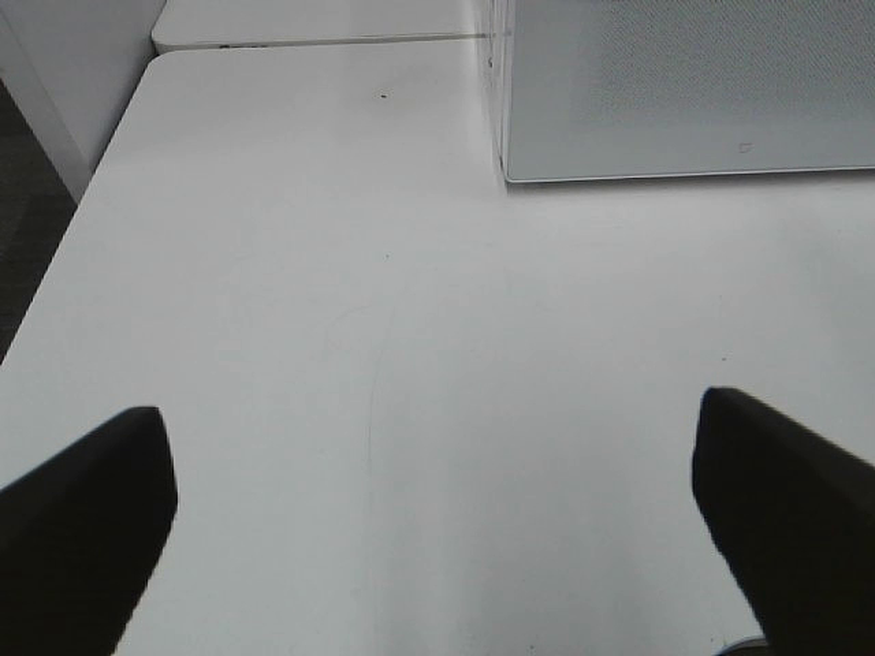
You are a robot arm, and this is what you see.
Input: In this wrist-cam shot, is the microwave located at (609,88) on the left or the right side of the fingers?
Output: Right
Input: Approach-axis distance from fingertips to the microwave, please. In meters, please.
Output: Roughly 0.387 m
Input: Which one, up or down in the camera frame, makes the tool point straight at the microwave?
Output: Up
